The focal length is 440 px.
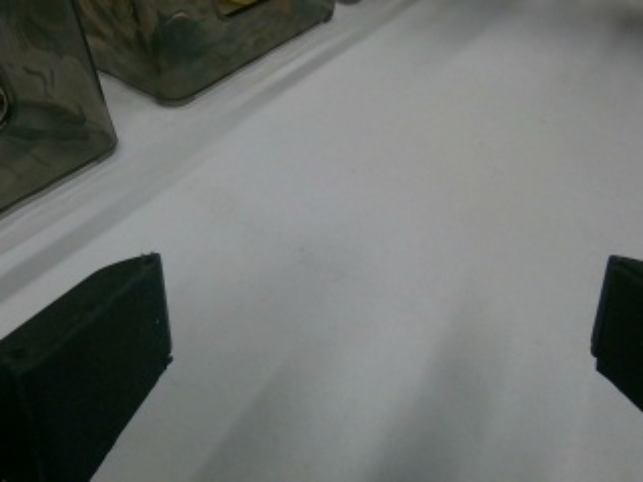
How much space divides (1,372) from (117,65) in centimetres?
19.8

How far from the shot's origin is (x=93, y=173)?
180 millimetres

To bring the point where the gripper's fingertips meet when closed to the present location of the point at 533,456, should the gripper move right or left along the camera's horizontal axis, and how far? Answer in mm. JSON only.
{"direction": "right", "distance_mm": 46}

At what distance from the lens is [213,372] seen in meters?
0.131

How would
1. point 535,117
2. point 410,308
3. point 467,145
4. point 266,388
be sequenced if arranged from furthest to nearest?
point 535,117
point 467,145
point 410,308
point 266,388

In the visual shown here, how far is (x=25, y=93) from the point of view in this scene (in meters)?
0.146

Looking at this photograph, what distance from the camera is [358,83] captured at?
0.244 m

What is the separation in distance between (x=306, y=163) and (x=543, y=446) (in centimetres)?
13.9

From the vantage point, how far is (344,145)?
0.677 ft

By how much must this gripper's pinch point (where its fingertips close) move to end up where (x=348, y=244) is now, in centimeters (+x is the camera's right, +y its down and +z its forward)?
(-0.4, -0.6, 5.5)

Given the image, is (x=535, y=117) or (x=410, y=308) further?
(x=535, y=117)

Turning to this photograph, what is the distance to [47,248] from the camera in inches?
6.11

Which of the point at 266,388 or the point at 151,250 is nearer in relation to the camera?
the point at 266,388

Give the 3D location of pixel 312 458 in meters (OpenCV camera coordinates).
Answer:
(-0.002, 0.059, 0.117)

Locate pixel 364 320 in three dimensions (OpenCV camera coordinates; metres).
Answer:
(0.015, 0.027, 0.146)

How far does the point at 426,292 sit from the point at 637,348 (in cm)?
8.4

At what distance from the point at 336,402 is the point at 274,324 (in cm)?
3.2

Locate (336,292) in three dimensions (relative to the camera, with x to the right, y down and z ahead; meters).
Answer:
(0.005, 0.018, 0.153)

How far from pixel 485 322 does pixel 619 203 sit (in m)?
0.106

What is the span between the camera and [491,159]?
0.688 feet

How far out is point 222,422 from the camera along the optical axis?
12.2 cm

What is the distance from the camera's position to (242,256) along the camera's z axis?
0.524ft

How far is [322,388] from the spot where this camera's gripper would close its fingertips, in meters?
0.043

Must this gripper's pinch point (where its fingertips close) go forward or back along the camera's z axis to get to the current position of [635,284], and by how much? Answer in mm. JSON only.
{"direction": "back", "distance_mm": 40}

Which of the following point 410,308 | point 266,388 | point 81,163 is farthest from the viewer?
point 81,163

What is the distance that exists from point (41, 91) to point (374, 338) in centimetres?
13.9

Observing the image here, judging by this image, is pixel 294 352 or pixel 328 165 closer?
pixel 294 352
